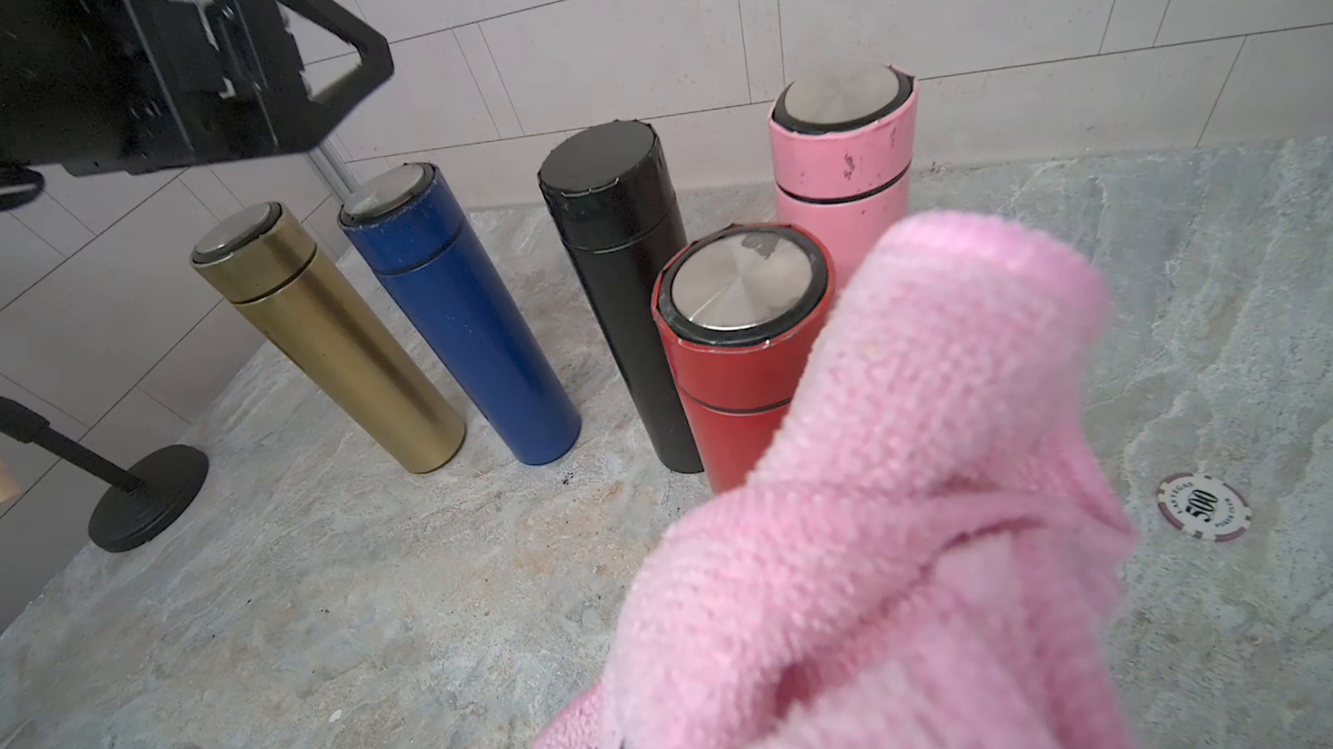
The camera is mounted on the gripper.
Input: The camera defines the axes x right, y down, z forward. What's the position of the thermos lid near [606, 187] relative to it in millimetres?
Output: (-28, -90, 232)
